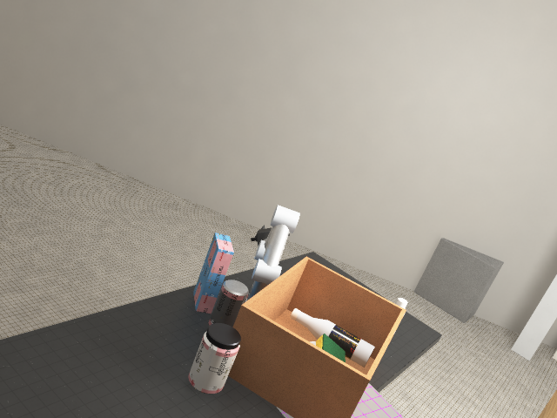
> The can located at x=229, y=302 — depth?
About 1.3 m.
> Distance from camera: which is greater, the box located at x=213, y=273 or the jar located at x=214, y=358?
The box.
> How far into the scene is the bottle located at x=338, y=335, counting from the camera?
About 1.4 m.
> how far away is the spot at x=263, y=327 from the camera in this shot
About 1.1 m.
> Tell me how far it is between the jar located at x=214, y=358 and the can located at x=229, y=302.
About 0.2 m.
> For this image, is the spot at x=29, y=264 less than 2 m away from the camera? Return a boolean.
False
